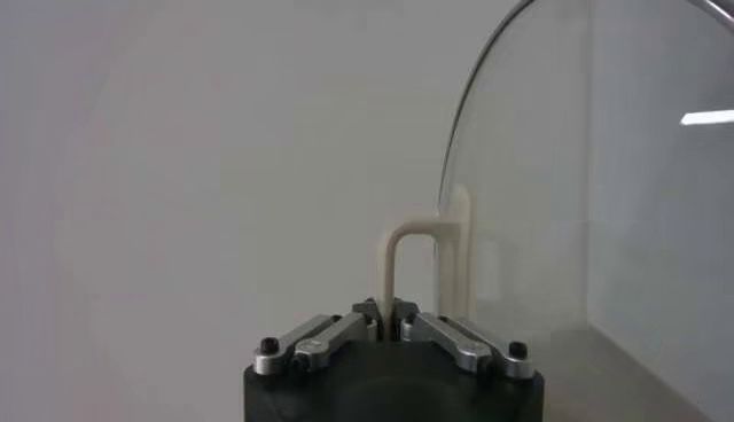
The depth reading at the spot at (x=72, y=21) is 21.3 inches.
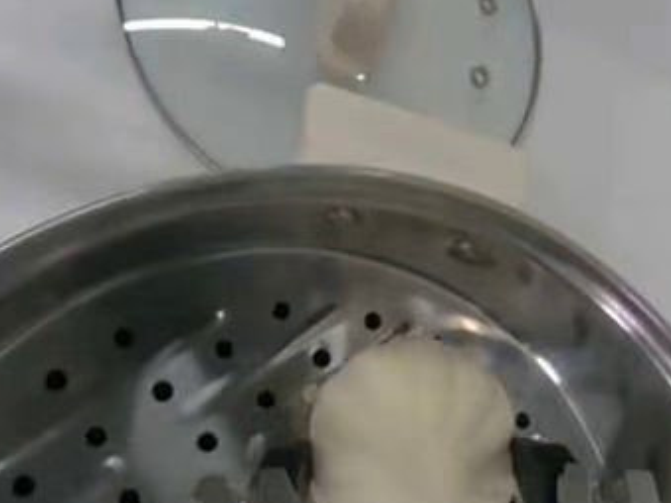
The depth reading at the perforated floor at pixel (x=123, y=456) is 8.6 inches.
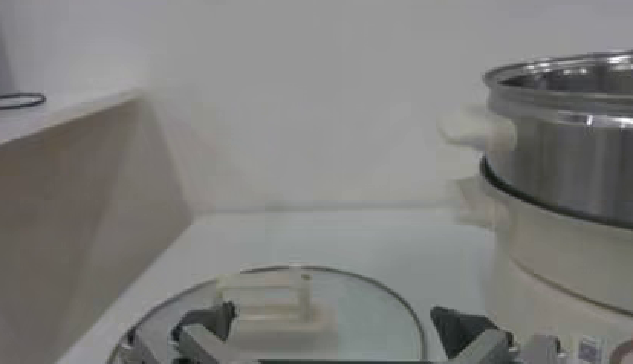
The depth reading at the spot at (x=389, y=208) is 29.4 inches.
